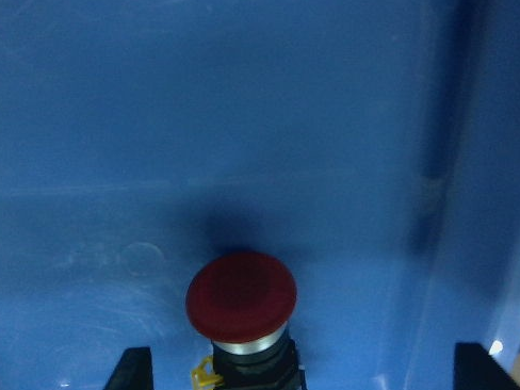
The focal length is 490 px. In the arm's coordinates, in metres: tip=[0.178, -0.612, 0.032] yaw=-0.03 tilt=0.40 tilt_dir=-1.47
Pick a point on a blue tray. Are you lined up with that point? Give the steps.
Blue tray: pixel (358, 101)
Where the gripper would land: (286, 273)
Offset right in the picture ≈ 0.023 m
Offset up in the picture ≈ 0.072 m
Picture right, in the arm's axes = (cos(yaw), sin(yaw)) = (cos(-0.03), sin(-0.03)) = (1.000, -0.030)
Picture up, in the arm's axes = (-sin(yaw), cos(yaw)) = (0.030, 1.000)
Move = offset right × picture right + offset up × picture up = 0.023 × (1.000, -0.030) + 0.072 × (0.030, 1.000) = (0.025, 0.071) m
New position = tip + move = (0.178, -0.612) + (0.025, 0.071) = (0.203, -0.541) m
Distance to move = √(0.025² + 0.071²) = 0.075 m
Lined up (within 0.02 m)? 0.075 ≥ 0.02, so no
